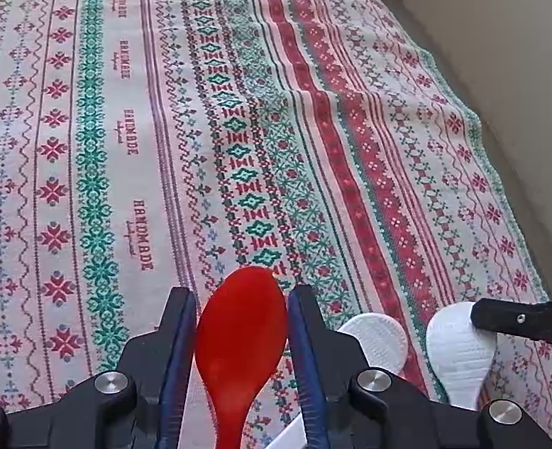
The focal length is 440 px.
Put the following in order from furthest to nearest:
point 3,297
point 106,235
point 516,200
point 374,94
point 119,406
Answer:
point 516,200 > point 374,94 > point 106,235 > point 3,297 > point 119,406

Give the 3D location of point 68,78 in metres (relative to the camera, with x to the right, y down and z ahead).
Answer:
(-0.146, -0.101, 0.271)

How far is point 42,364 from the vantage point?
0.188m

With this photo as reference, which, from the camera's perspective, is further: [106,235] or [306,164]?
[306,164]

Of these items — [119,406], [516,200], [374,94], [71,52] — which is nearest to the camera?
[119,406]

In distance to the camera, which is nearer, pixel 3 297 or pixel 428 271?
pixel 3 297

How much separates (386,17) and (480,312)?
318 mm

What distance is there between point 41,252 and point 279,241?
0.136 metres

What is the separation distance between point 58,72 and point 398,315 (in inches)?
11.15

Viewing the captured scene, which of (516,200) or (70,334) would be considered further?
(516,200)

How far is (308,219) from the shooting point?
0.889 feet

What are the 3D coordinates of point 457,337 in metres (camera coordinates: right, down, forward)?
(0.112, 0.071, 0.248)

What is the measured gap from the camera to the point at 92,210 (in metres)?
0.232

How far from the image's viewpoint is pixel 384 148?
31.6 centimetres

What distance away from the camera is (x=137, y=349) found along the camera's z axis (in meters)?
0.094

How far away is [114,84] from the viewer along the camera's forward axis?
0.916 feet

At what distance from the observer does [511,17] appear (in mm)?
644

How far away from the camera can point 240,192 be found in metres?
0.266

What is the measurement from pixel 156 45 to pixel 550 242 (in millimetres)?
726

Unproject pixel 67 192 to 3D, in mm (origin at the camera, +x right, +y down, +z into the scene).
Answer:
(-119, -17, 231)

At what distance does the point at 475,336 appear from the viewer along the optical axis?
0.797 ft

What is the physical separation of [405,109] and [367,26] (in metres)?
0.118
